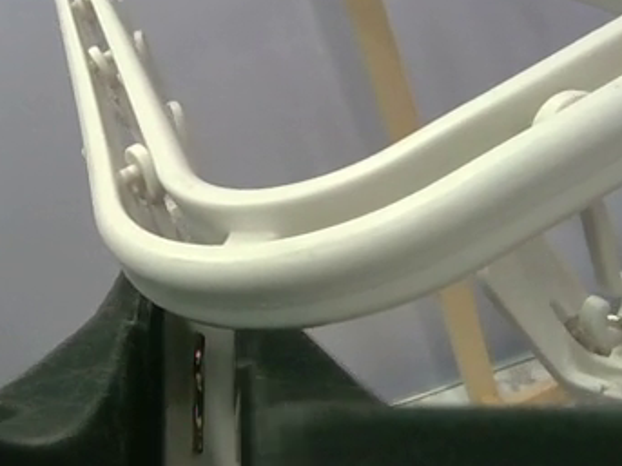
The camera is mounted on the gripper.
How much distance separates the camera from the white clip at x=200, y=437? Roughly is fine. Roughly 4 inches from the viewpoint.
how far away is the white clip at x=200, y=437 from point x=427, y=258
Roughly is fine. Somewhere around 2 inches.
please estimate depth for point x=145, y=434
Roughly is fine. The depth is 4 inches.
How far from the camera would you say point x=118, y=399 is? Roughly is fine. Looks like 3 inches.
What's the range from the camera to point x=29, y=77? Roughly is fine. Roughly 23 inches from the viewpoint.
